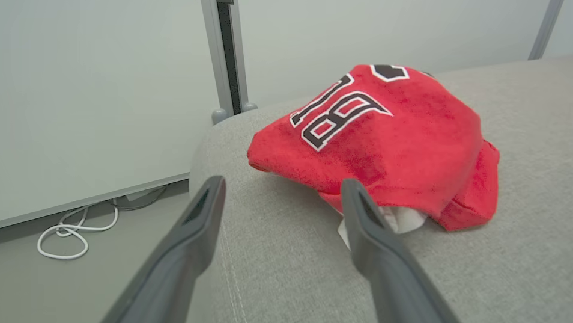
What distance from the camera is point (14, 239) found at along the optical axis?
0.72 metres

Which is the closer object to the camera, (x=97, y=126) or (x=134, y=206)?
(x=97, y=126)

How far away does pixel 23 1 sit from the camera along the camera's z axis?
49.1 cm

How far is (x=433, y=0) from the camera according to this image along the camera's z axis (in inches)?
30.30

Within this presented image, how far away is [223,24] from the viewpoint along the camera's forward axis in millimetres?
639

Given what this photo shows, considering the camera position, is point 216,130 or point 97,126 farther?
point 97,126

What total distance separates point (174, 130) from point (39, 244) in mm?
436

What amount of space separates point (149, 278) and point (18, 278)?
0.82 m

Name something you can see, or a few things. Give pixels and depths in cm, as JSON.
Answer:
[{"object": "jersey", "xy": [384, 136], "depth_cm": 17.9}]

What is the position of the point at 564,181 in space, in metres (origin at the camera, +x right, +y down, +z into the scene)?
(0.250, 0.018, 0.255)

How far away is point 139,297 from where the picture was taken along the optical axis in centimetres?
6.2

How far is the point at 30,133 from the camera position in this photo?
599 millimetres

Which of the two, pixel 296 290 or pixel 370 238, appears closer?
pixel 370 238

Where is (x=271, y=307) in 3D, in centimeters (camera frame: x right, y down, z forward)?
(-1.0, 10.0, 19.8)

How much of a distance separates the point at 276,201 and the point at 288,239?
0.04 m

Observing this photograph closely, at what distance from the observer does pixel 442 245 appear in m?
0.21

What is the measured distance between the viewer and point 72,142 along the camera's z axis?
0.64 metres

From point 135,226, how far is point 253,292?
644 mm
